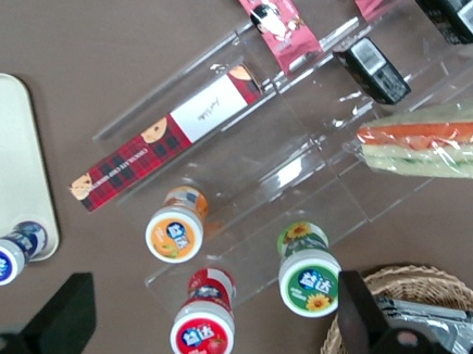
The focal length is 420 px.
(1) To drag the small black packet near x=363, y=60 toward the middle of the image, which side of it do you hold, left or right?
Solution: left
(2) Which side edge of the frame is the small black packet near x=363, y=60 farthest from: right or left?
Solution: left
